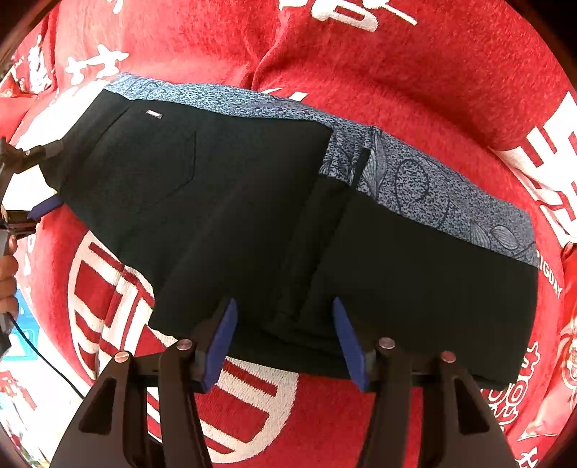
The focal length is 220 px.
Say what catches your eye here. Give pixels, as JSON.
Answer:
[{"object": "patterned band", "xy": [415, 180]}, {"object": "pants", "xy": [224, 202]}]

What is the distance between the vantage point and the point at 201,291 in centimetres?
12.5

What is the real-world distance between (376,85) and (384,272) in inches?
9.31

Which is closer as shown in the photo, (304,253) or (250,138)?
(304,253)

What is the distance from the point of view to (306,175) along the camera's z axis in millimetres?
147

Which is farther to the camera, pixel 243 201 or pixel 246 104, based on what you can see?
pixel 246 104

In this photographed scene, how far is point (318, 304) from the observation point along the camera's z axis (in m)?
0.114

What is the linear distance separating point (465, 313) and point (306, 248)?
0.382 feet

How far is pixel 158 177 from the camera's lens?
167mm

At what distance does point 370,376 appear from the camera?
0.061 metres

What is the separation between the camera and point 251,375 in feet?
0.451

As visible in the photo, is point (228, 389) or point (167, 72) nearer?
point (228, 389)

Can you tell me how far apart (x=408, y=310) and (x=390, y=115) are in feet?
0.688

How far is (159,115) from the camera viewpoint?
179 millimetres

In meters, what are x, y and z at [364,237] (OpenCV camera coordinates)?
(0.047, -0.004, 0.123)

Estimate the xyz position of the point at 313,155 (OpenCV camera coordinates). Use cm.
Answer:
(2.2, -6.5, 15.0)

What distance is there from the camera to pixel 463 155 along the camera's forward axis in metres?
0.185

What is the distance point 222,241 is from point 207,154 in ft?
0.308
